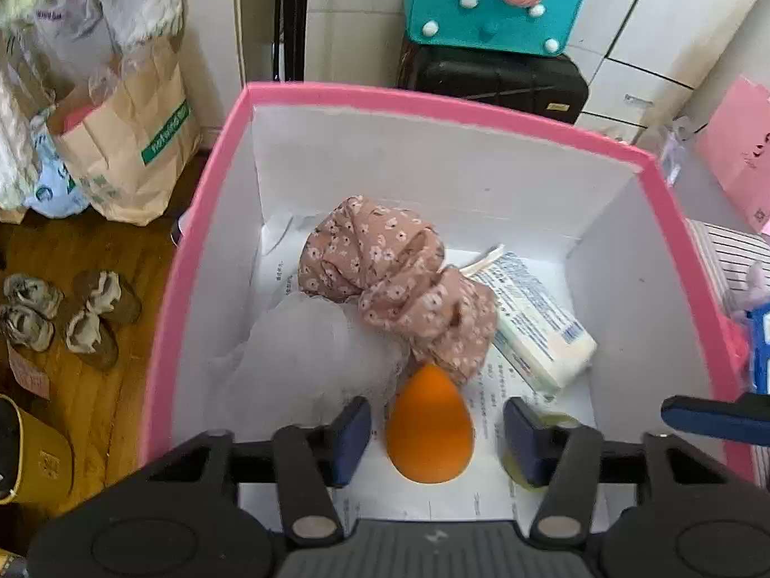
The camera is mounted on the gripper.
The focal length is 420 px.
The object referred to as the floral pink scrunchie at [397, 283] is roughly 0.100 m long.
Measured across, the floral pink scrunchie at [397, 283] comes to 0.049 m.
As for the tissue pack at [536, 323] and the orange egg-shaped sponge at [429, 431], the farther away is the tissue pack.
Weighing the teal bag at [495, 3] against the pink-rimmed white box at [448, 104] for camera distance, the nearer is the pink-rimmed white box.
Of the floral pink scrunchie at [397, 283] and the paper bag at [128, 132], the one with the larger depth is the paper bag.
